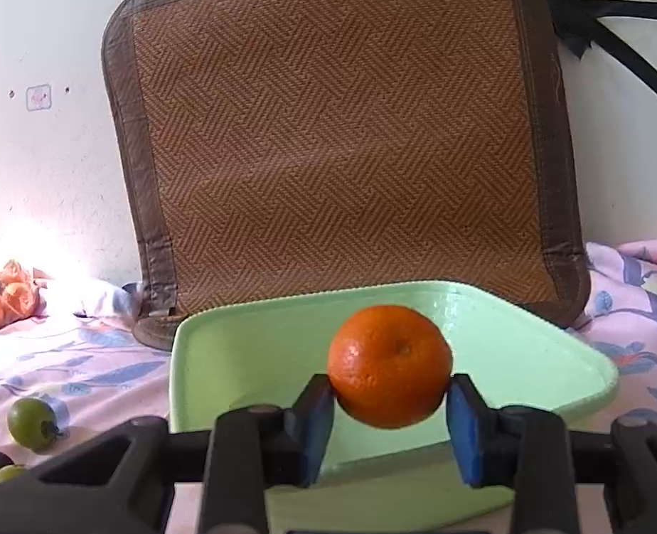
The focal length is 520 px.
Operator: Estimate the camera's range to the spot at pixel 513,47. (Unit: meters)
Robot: 0.374 m.
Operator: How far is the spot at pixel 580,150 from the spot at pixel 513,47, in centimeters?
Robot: 10.8 cm.
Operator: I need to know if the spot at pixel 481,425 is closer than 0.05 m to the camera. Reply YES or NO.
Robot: NO.
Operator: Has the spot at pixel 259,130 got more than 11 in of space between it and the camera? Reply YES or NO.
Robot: YES.
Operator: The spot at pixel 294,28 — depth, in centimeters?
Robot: 39.8 cm.
